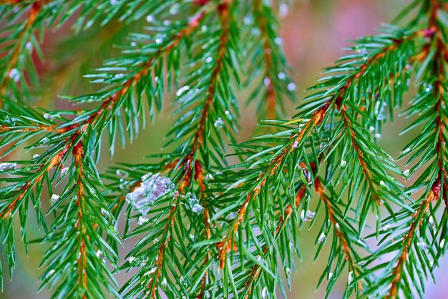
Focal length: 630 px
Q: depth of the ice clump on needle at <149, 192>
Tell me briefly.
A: The depth of the ice clump on needle at <149, 192> is 0.276 m.
